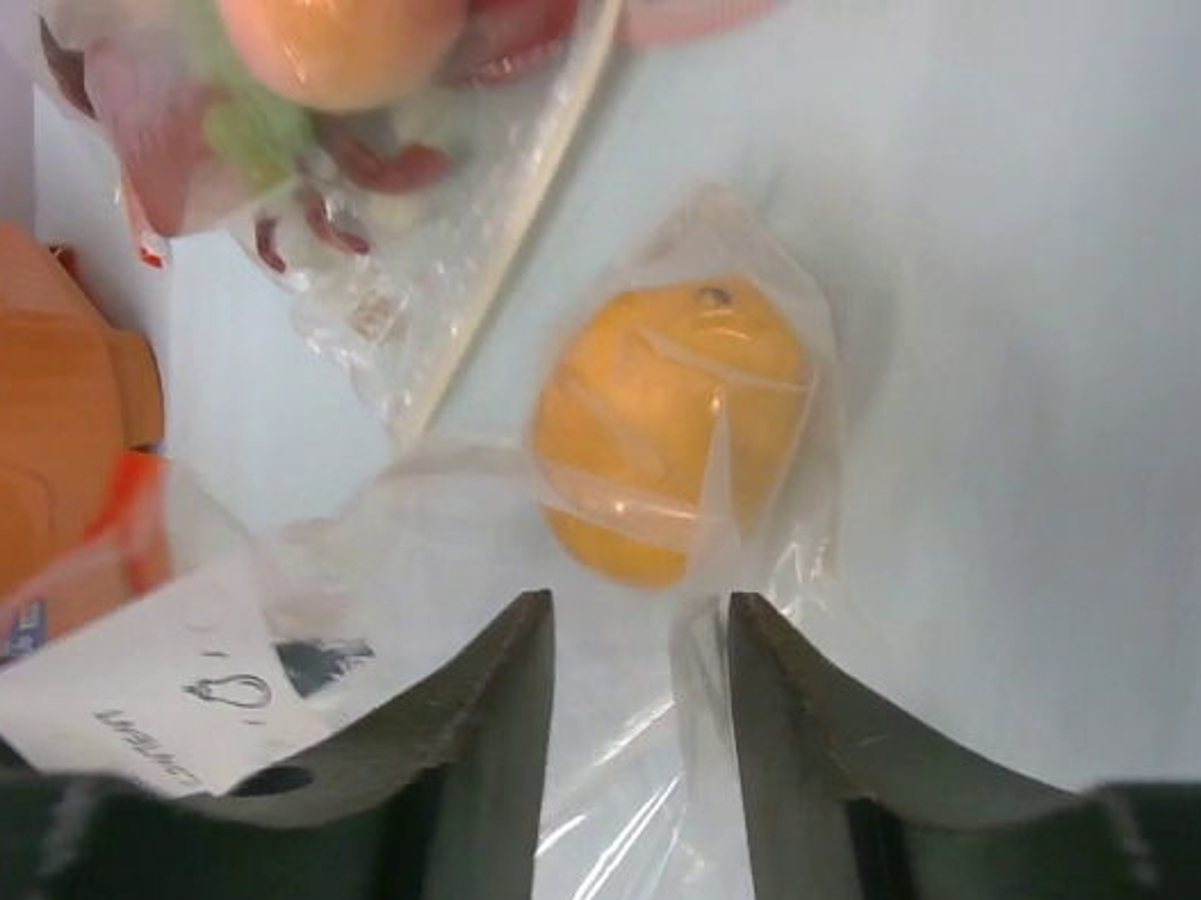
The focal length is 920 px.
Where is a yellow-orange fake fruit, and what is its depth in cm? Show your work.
Position in the image: (329, 55)
Edge pixels: (240, 55), (443, 55)
Size in pixels = 443 - 240 = 203 px
True size ≈ 6.4 cm
Depth = focal length × true size / size in pixels = 920 × 6.4 / 203 = 29.0 cm
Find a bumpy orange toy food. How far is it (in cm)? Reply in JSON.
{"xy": [673, 358], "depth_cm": 21.7}
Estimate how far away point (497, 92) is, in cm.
29.3
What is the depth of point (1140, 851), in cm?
3.4
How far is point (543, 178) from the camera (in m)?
0.300
